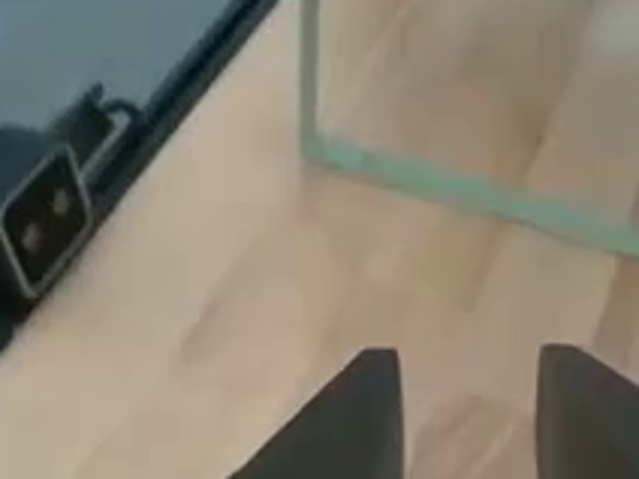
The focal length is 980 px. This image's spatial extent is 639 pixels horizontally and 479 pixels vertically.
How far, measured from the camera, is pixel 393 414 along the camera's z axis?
8.8 cm

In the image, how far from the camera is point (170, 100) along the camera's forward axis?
0.456 metres

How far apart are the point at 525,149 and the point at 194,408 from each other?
18.9cm

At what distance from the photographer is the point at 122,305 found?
37.5cm

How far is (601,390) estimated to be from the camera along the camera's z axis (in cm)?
9.1

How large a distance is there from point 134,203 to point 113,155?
0.077 ft

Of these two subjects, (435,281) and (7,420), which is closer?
(7,420)

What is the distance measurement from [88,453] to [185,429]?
0.032 metres

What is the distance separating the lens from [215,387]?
35.2 cm

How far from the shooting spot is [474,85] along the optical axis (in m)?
0.461

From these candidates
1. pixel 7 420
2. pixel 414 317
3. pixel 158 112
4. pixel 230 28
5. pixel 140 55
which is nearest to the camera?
pixel 7 420

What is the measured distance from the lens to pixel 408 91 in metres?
0.458

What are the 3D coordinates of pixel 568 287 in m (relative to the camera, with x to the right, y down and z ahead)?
(0.098, 0.019, 0.381)

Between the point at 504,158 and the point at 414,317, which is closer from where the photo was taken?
the point at 414,317

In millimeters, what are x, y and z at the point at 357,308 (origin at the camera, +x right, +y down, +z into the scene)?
(15, 26, 374)

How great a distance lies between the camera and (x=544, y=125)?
44.4 cm

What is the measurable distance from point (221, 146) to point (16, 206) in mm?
113

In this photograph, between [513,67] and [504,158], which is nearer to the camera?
[504,158]

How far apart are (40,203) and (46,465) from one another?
0.298 feet

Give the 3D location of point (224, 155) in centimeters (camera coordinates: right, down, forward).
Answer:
(-4.1, -3.7, 42.9)

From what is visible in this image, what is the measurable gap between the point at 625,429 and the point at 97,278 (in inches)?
12.67

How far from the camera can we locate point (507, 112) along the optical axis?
17.66 inches

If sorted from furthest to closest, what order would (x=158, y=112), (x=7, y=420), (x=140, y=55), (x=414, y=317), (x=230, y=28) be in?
(x=140, y=55) → (x=230, y=28) → (x=158, y=112) → (x=414, y=317) → (x=7, y=420)
